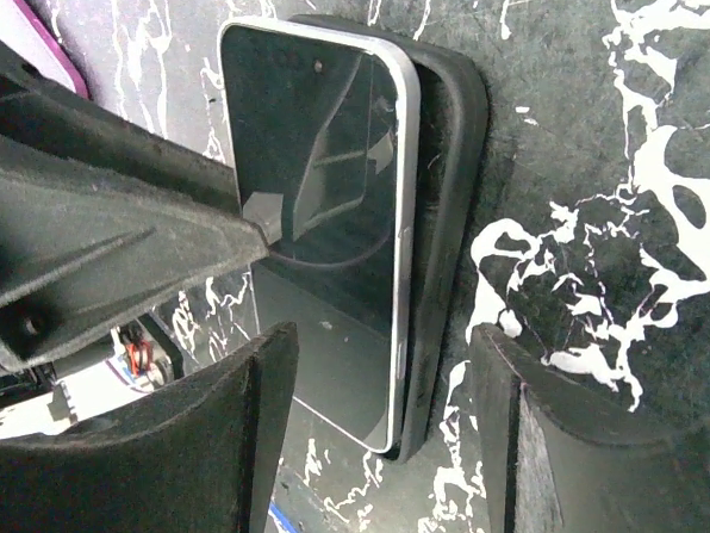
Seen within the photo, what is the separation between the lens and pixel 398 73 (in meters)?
0.119

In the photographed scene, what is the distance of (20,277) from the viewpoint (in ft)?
0.512

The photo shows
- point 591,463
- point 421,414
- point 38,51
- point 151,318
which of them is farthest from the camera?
point 151,318

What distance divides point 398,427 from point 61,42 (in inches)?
12.14

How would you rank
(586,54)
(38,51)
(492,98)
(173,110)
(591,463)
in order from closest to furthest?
(591,463)
(586,54)
(492,98)
(173,110)
(38,51)

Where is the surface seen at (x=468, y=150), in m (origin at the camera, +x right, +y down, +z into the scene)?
(0.029, -0.029, 0.128)

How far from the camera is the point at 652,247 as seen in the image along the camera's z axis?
106 millimetres

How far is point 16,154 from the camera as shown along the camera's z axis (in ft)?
0.461

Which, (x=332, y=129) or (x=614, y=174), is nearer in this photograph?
(x=614, y=174)

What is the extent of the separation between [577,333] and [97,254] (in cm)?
13.8

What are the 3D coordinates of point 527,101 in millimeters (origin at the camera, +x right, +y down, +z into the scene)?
(40, -38, 117)

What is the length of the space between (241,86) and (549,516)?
140 millimetres

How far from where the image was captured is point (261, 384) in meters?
0.111

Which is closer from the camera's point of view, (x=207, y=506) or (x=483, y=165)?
(x=207, y=506)

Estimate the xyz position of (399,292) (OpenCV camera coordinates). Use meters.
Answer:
(0.013, 0.008, 0.150)

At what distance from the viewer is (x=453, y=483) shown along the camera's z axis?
0.192 m

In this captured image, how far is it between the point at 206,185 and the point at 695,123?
14.9cm

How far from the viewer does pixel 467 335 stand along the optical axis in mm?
159

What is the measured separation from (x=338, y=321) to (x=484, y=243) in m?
0.060

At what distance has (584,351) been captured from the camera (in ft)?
0.421

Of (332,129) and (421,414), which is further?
(421,414)

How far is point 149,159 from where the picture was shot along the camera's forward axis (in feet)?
0.583
